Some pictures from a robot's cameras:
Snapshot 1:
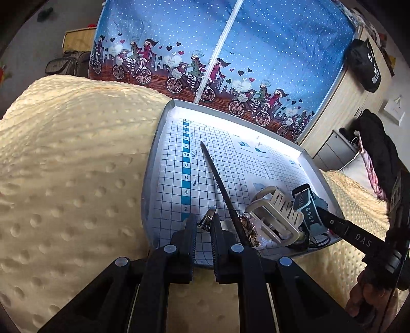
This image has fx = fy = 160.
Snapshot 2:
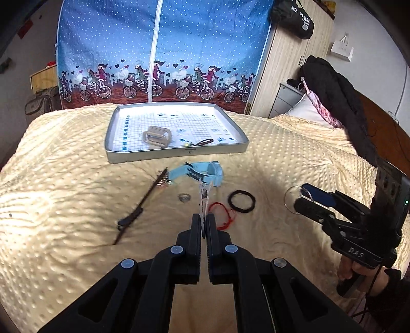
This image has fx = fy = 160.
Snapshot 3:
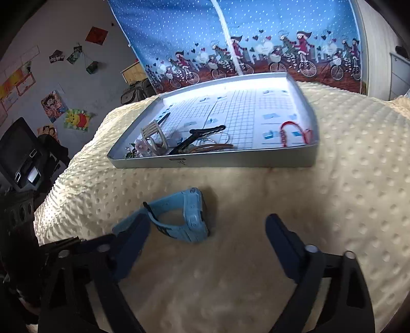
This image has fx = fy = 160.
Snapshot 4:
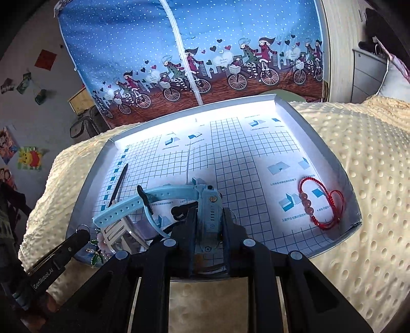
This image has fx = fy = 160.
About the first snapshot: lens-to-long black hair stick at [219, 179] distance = 182 mm
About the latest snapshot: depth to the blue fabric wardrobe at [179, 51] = 588 mm
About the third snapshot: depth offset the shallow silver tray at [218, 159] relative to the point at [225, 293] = 83 mm
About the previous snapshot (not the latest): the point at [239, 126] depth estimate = 231 mm
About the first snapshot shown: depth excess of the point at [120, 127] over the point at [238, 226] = 43 mm
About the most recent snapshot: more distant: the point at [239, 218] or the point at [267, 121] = The point at [267, 121]
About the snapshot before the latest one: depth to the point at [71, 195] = 244 mm
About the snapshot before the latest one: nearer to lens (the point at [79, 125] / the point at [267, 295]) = The point at [267, 295]
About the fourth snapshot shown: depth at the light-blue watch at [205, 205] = 113 mm
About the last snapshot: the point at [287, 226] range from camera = 130 mm
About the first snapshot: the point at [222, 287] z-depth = 107 mm
